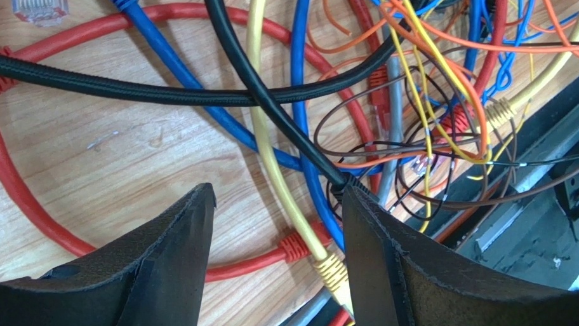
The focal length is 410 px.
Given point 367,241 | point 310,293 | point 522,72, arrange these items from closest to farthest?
1. point 367,241
2. point 310,293
3. point 522,72

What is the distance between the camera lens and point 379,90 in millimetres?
214

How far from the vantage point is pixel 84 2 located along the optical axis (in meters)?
0.14

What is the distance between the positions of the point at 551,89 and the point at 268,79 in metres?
0.25

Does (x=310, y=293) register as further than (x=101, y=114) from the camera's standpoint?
Yes

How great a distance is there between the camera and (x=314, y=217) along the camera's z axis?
0.21 meters

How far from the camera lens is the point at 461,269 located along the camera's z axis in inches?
3.09

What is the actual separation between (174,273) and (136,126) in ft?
0.27

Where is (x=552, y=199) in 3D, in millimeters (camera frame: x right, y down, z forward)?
(210, 29, 333)

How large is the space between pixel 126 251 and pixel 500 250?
0.937ft

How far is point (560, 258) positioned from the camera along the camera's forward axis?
0.33 meters

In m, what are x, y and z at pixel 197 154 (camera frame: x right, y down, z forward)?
(-0.039, -0.004, 0.174)

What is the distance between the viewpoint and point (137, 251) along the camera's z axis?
0.09 metres

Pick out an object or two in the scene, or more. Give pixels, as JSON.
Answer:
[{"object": "yellow cable", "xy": [268, 154]}, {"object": "red cable", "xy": [249, 268]}]

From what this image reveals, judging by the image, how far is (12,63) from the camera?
4.57 inches

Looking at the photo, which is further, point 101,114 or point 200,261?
point 101,114

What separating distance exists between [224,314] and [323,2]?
0.15m

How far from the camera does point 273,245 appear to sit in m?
0.20
